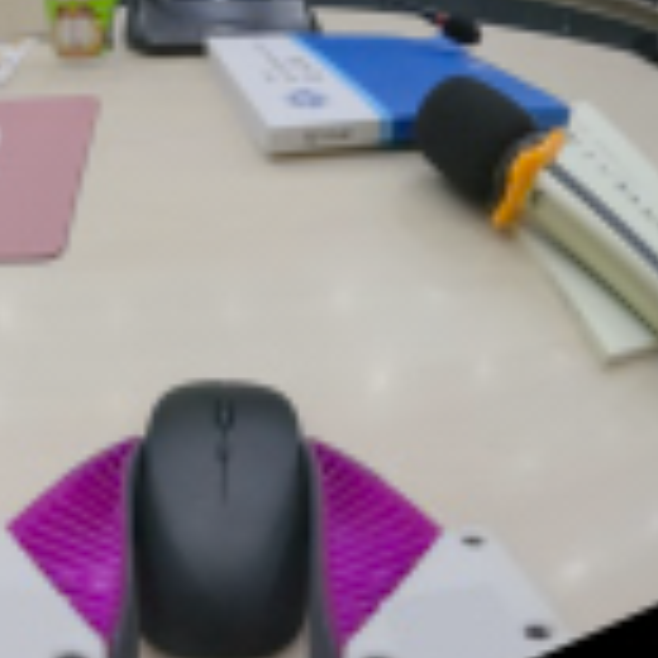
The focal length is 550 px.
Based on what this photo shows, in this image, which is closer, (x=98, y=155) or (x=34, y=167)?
(x=34, y=167)

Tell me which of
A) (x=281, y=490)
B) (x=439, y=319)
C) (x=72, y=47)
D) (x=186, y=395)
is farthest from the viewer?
(x=72, y=47)

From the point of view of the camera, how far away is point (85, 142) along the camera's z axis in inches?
13.66

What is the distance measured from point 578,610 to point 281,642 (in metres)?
0.121

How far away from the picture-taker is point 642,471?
23.2cm

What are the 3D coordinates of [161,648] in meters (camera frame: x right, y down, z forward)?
(-0.045, 0.100, 0.143)

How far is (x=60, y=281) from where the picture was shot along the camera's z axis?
25.6 centimetres

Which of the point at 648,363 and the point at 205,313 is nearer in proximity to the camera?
the point at 205,313

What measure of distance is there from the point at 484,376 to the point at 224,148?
0.235 meters

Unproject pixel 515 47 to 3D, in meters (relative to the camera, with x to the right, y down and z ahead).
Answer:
(0.287, -0.384, 0.691)

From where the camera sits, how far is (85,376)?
222 millimetres

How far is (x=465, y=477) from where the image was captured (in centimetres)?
22.1

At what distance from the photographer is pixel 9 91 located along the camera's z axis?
1.286 feet

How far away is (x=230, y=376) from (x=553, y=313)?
0.185 meters

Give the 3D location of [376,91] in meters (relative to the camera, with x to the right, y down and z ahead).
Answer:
(0.043, -0.184, 0.408)

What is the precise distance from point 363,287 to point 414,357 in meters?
0.050

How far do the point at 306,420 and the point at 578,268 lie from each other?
0.202 m

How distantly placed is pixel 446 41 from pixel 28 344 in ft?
1.748

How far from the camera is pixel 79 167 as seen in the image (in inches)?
12.78

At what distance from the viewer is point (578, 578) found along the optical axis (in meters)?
0.192

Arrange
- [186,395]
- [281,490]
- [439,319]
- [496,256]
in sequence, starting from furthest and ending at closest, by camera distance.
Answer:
[496,256] > [439,319] > [186,395] > [281,490]

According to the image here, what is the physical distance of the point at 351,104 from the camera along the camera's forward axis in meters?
0.385

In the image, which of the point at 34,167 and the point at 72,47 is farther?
the point at 72,47
